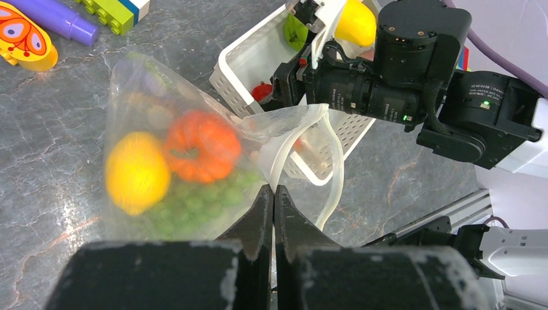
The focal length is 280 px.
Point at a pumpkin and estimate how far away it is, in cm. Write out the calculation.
Pixel: (202, 148)
Edges: (198, 182), (206, 112)
Size in the image = √((206 - 198)² + (182 - 112)²) = 70 px
True size ≈ 7.8 cm
Distance from the camera = focal length · true size / size in the image = 280 · 7.8 / 70 = 31.2 cm
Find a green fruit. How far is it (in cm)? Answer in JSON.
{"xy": [295, 30], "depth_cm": 42.3}
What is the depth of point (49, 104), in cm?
30.0
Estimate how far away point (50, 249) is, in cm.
29.2
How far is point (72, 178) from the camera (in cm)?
30.5
